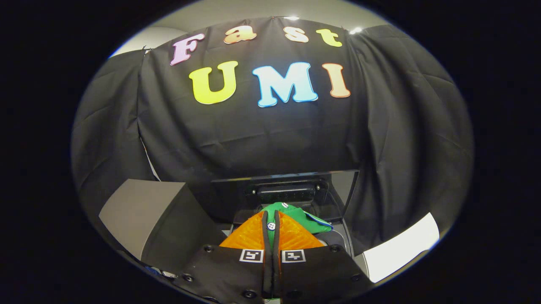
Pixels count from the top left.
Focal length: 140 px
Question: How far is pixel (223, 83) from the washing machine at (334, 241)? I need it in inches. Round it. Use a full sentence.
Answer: distance from pixel (223, 83) to the washing machine at (334, 241) is roughly 40 inches

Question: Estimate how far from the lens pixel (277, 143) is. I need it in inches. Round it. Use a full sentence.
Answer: By my estimate, pixel (277, 143) is 33 inches from the camera.

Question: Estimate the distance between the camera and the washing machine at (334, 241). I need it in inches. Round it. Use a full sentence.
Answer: The depth at the washing machine at (334, 241) is 13 inches.

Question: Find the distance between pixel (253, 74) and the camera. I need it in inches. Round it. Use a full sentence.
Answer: By my estimate, pixel (253, 74) is 26 inches from the camera.

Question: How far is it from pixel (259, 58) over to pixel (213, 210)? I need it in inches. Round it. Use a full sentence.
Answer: Going straight from pixel (259, 58) to pixel (213, 210) covers 52 inches.

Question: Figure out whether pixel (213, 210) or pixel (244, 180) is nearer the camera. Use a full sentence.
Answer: The nearer to the camera, of pixel (244, 180) and pixel (213, 210), is pixel (244, 180).

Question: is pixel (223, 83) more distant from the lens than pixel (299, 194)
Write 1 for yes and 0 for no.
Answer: 1

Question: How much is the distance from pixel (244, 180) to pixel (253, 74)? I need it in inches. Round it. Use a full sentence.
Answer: distance from pixel (244, 180) to pixel (253, 74) is roughly 28 inches

